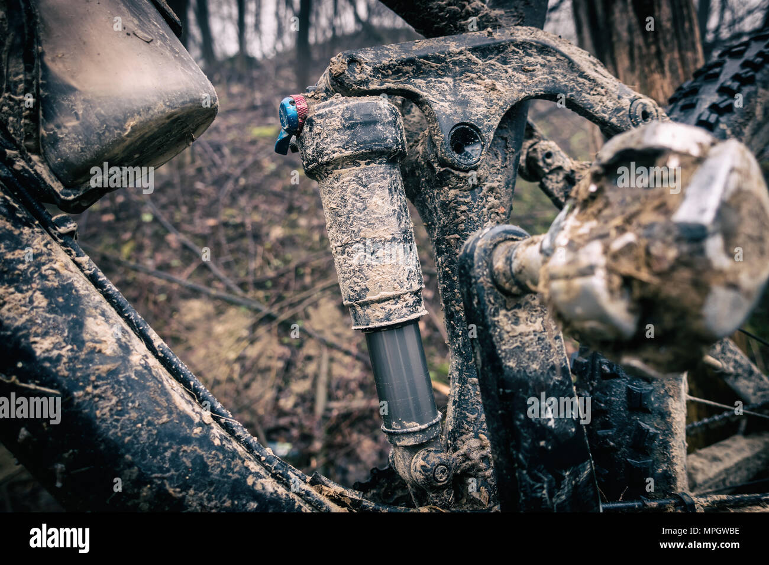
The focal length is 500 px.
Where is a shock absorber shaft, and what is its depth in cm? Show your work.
Location: (374, 249)
Edge pixels: (337, 95), (417, 442)
Apparent size = sqrt((417 - 337)**2 + (442 - 95)**2) = 356 px
Actual size ~ 17.0 cm
Depth = focal length * actual size / apparent size = 500 * 17.0 / 356 = 23.9 cm
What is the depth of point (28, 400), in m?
0.200
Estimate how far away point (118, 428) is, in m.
0.208
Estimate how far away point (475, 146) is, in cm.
25.8
